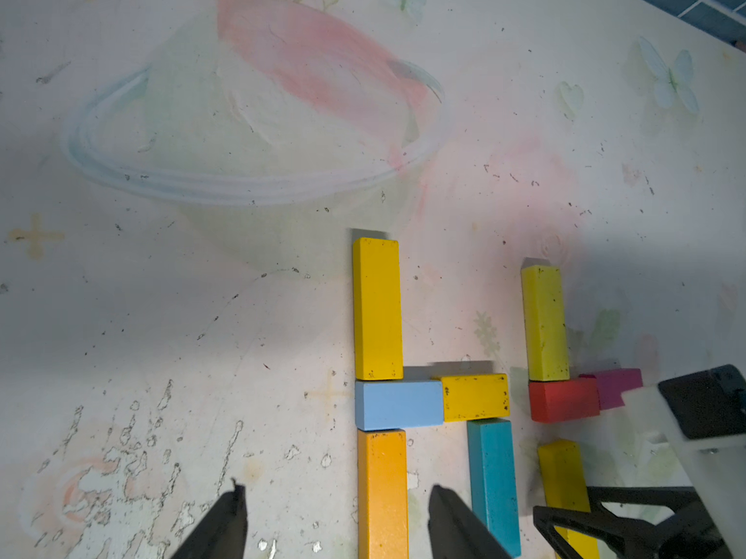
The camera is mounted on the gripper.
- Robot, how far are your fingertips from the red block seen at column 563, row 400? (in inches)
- About 9.6 in
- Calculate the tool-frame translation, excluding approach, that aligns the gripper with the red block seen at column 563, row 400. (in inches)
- 7.0 in right; 3.6 in down
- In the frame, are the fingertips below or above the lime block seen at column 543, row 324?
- Below
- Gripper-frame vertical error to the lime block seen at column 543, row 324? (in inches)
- 1.7 in down
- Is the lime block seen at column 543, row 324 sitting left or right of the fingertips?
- Right
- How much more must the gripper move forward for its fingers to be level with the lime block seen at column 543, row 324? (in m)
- About 0.167 m
